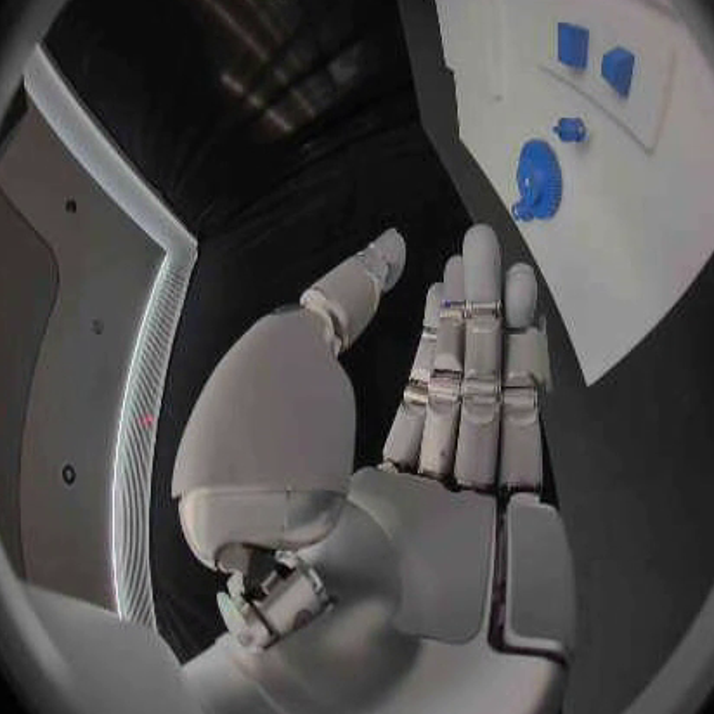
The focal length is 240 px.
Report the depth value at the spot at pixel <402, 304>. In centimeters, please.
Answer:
Its depth is about 69.8 cm.
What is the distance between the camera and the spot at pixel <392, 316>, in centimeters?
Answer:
The spot at pixel <392, 316> sits about 70.4 cm away.
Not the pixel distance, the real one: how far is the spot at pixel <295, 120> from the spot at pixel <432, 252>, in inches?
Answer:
It's about 33.4 in.
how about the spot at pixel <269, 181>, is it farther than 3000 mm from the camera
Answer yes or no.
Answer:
no
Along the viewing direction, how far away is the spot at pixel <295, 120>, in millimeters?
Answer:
Maybe 871 mm.
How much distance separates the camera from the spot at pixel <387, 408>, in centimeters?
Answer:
Close to 65.6 cm.
